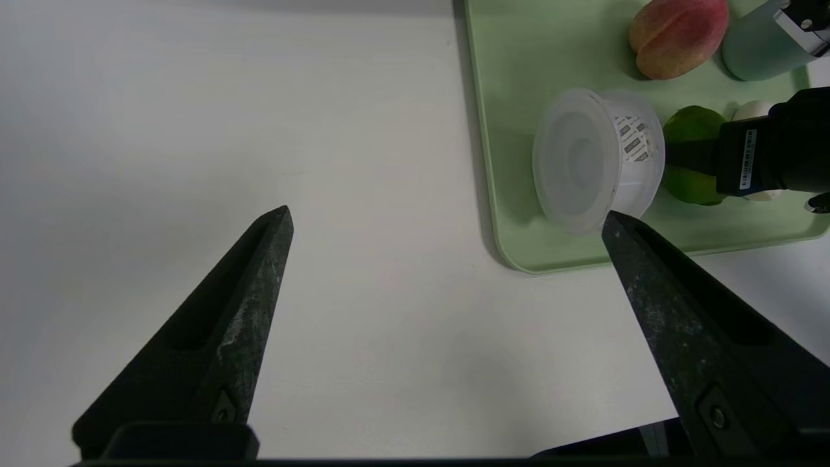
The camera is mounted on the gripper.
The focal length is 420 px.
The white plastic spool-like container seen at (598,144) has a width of 3.9 in.
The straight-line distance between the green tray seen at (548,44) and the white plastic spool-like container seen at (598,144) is 6.0 in.
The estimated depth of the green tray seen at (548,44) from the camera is 14.8 in.
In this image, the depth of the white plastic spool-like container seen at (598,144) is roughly 10.8 in.
